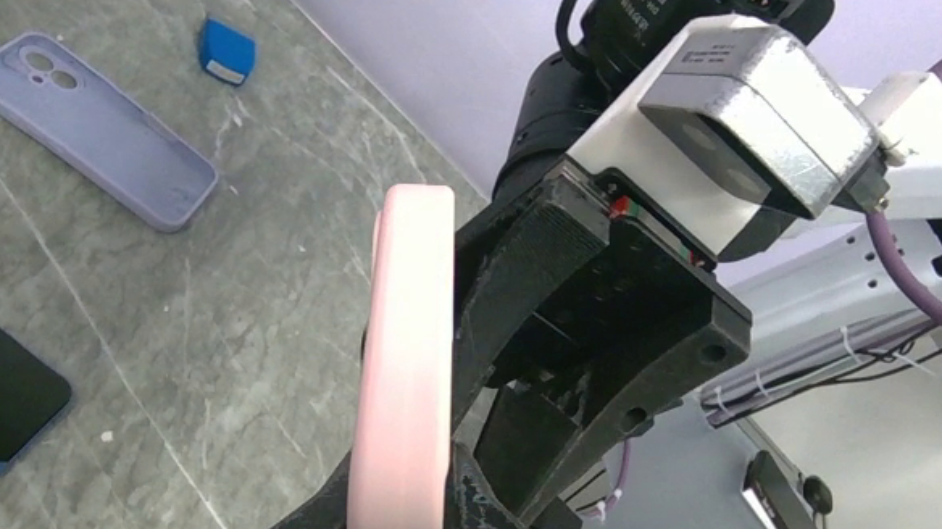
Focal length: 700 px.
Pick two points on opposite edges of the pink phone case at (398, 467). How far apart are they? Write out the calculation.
Real size: about 1.2 cm
Edges: (351, 467), (449, 469)
Apparent size = sqrt((449 - 351)^2 + (469 - 467)^2) = 98 px
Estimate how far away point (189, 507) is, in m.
0.405
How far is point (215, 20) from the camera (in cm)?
56.8
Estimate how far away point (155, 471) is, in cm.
40.2
